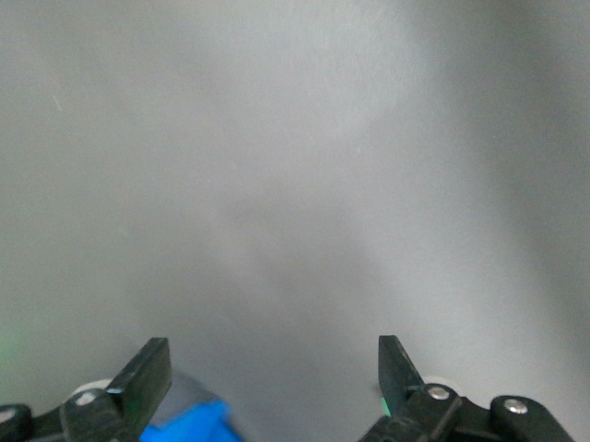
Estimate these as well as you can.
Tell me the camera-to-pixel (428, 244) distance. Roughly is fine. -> around 38 cm
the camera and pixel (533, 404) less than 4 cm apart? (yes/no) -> no
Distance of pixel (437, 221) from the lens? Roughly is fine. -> around 38 cm
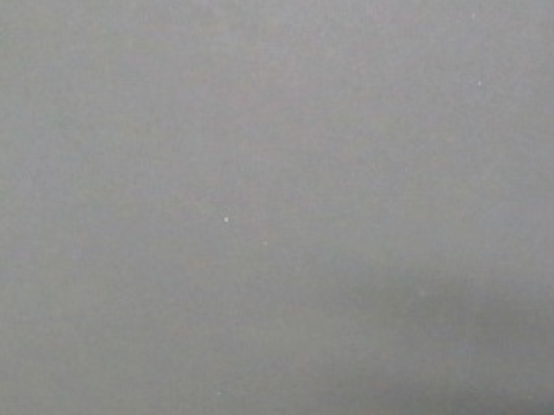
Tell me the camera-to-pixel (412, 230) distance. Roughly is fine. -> around 58 cm
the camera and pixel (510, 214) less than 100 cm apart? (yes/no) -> yes
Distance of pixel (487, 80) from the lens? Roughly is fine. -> around 56 cm
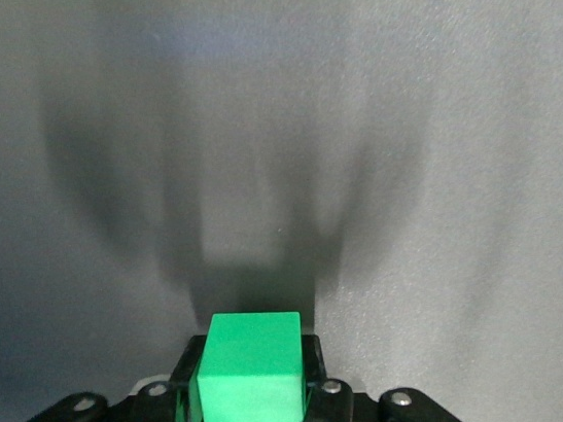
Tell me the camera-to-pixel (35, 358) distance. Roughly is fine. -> around 18 cm
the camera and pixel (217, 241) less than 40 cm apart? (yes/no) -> yes
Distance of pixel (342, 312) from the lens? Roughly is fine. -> around 16 cm
